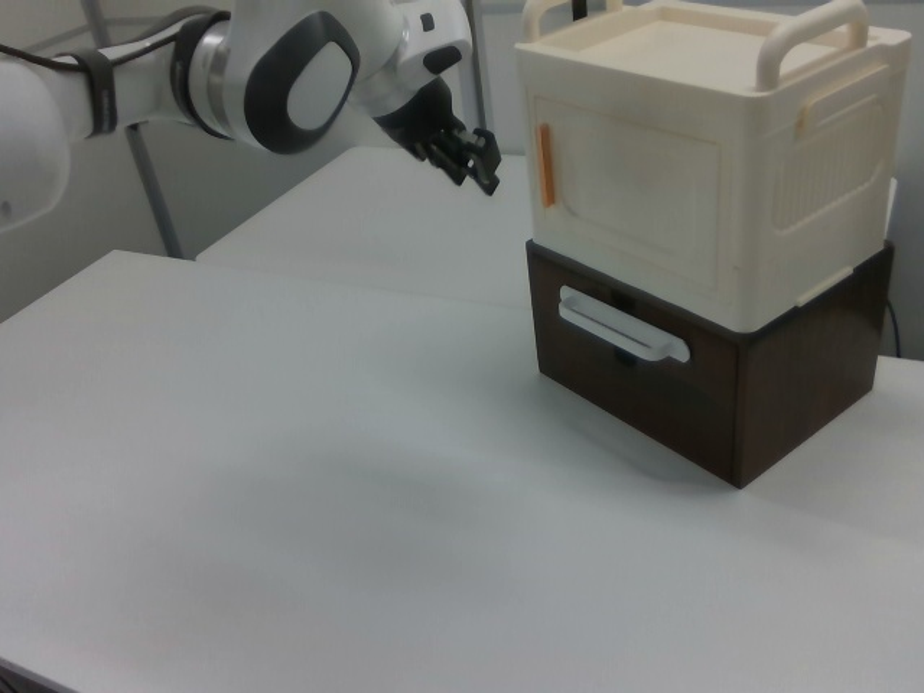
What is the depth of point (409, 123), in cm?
81.0
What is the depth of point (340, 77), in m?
0.694
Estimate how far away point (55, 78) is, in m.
0.620
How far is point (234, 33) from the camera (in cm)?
67.5
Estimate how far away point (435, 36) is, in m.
0.754
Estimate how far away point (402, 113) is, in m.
0.799
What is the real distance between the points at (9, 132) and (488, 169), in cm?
45.9
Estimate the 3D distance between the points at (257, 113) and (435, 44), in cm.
17.5
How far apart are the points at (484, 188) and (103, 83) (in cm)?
39.0
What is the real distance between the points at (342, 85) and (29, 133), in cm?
24.7
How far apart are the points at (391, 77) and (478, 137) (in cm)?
11.8
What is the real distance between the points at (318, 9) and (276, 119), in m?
0.091
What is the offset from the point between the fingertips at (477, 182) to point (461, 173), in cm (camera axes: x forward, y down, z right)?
0.7, -1.1, -1.7
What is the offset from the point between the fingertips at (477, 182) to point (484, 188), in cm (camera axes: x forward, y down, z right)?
-3.0, 1.2, 0.7
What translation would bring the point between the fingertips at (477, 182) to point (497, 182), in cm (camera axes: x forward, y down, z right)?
-2.8, 0.5, 2.1
